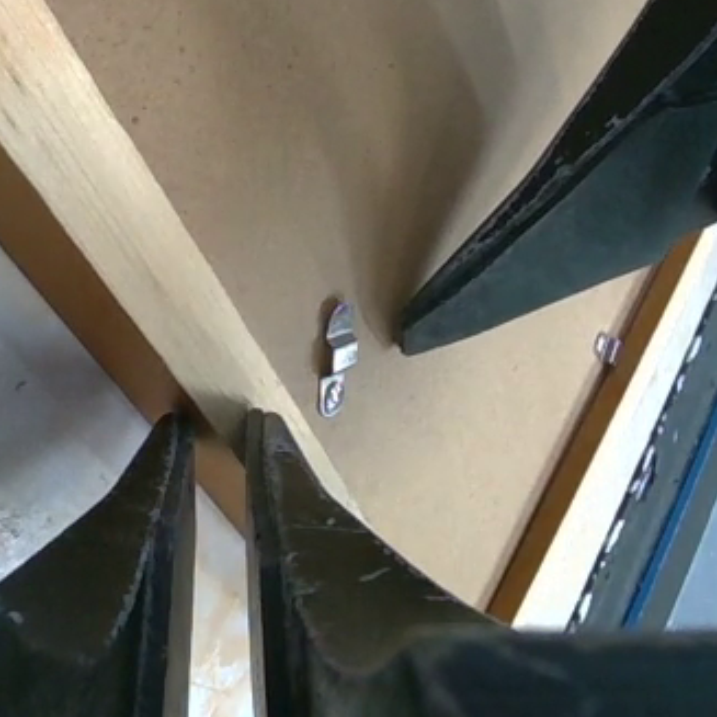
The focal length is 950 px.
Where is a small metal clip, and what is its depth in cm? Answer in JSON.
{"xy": [343, 336], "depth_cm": 18.4}
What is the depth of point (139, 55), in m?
0.13
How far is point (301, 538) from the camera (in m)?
0.10
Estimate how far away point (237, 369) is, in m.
0.14
